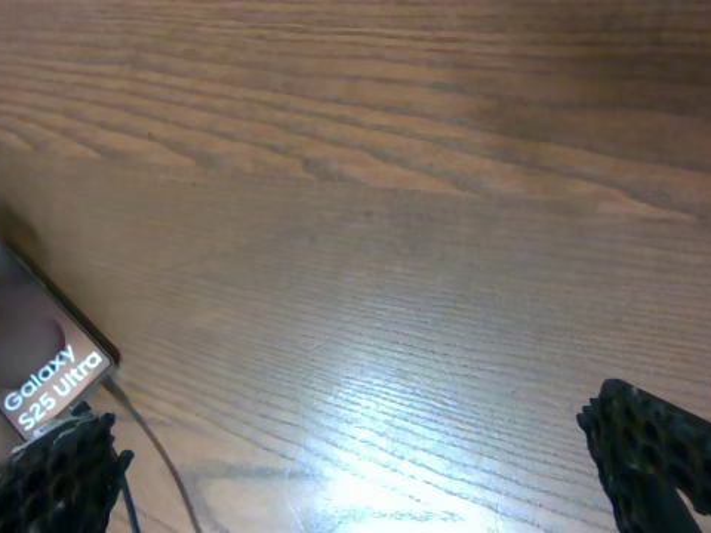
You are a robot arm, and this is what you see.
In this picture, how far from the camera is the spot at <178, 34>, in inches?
12.9
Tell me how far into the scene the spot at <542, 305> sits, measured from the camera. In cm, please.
25.7
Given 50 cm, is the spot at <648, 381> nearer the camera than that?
yes
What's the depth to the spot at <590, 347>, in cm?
25.1
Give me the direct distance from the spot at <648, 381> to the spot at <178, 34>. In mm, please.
356
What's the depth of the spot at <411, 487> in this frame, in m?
0.280
